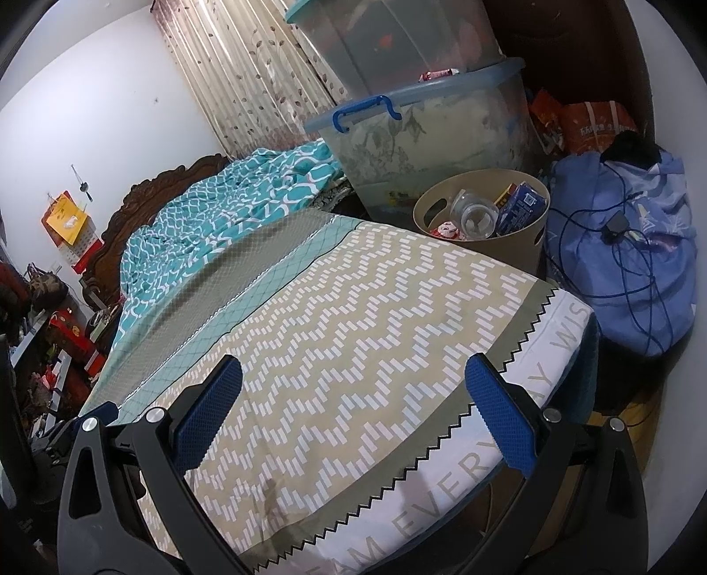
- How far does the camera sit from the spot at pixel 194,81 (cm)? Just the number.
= 152
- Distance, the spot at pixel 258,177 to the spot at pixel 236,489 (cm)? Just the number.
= 154
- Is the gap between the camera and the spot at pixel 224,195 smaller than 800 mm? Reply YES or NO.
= NO
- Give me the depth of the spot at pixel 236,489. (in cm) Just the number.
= 16
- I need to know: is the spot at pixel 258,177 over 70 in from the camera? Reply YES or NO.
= NO
